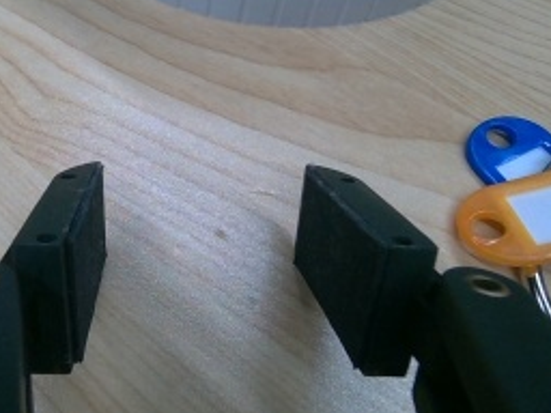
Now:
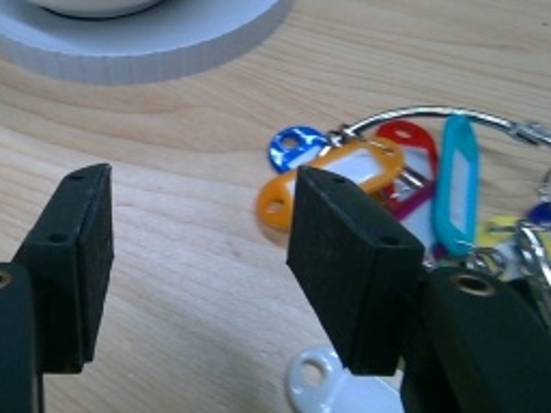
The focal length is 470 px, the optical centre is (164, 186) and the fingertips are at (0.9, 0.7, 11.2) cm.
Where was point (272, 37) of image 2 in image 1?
out of view
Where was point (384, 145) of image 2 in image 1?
out of view
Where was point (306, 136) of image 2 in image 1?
[522, 133]
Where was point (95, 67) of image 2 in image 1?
out of view
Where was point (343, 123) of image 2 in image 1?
out of view
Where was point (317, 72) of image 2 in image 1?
[523, 44]
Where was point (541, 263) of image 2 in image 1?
out of view
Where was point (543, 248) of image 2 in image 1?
out of view
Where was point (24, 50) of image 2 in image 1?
out of view
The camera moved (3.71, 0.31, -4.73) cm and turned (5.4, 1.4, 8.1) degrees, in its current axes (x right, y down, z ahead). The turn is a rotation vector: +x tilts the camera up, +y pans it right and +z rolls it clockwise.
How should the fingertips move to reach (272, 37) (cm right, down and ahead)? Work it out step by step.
Same point in image 1: out of view, so can't triangulate
Depth ≈ 21.4 cm
Right of the camera = (x - centre x) * depth / focal length = (272 - 164) * 21.4 / 470 = 4.9 cm
Down from the camera = (y - centre y) * depth / focal length = (37 - 186) * 21.4 / 470 = -6.8 cm
From the fingertips = (right, down, depth) - fingertips = (4.9, -6.8, 21.4) - (0.9, 0.7, 11.2) = (4.0, -7.5, 10.2) cm
Between the fingers? no
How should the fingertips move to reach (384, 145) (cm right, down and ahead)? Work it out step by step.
Same point in image 1: out of view, so can't triangulate
Depth ≈ 15.0 cm
Right of the camera = (x - centre x) * depth / focal length = (384 - 164) * 15.0 / 470 = 7.0 cm
Down from the camera = (y - centre y) * depth / focal length = (145 - 186) * 15.0 / 470 = -1.3 cm
From the fingertips = (right, down, depth) - fingertips = (7.0, -1.3, 15.0) - (0.9, 0.7, 11.2) = (6.1, -2.0, 3.8) cm
Between the fingers? no
